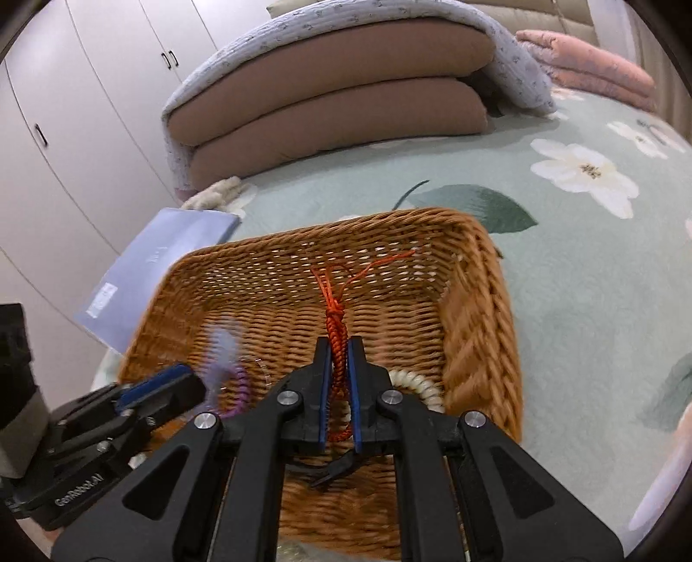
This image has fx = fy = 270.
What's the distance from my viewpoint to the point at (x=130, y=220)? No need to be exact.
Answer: approx. 35 inches
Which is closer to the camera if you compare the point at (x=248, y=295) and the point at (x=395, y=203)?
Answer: the point at (x=248, y=295)
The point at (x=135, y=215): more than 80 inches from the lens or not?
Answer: no
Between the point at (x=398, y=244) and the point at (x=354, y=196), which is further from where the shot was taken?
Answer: the point at (x=354, y=196)
